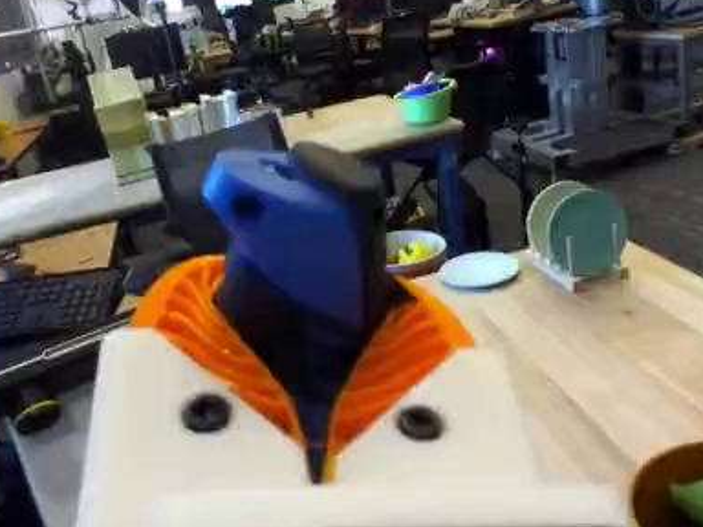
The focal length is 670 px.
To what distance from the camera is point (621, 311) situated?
84.0 cm

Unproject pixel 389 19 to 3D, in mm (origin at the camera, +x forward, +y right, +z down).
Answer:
(5209, 292, -1921)

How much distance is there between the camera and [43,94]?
17.277ft

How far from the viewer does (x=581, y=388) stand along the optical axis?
0.716m

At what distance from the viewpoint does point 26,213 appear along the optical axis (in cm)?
226.3

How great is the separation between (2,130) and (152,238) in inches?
124.87

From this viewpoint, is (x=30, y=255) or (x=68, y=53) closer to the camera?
(x=30, y=255)

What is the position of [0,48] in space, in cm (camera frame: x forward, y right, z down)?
(506.9, -277.8, -170.7)

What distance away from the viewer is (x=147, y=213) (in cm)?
215.7

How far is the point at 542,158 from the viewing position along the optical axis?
381.3 centimetres

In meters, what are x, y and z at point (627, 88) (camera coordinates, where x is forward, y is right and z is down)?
(4.396, 1.769, -1.131)

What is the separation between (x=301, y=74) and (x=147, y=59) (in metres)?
1.286

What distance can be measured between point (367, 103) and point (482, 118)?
1299 millimetres

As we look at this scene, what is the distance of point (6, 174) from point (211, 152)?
223.1cm

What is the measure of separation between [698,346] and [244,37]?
5340 mm

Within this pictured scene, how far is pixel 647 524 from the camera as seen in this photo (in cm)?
46.0

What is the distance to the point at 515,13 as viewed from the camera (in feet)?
14.141

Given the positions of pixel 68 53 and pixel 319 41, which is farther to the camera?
pixel 319 41

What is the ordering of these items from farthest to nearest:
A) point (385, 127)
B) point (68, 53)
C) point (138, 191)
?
point (68, 53) → point (385, 127) → point (138, 191)

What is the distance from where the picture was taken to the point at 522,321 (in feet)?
2.826

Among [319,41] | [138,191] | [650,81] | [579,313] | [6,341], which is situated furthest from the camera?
[319,41]

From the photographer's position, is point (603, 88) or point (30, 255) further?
point (603, 88)

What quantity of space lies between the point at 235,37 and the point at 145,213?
3785mm
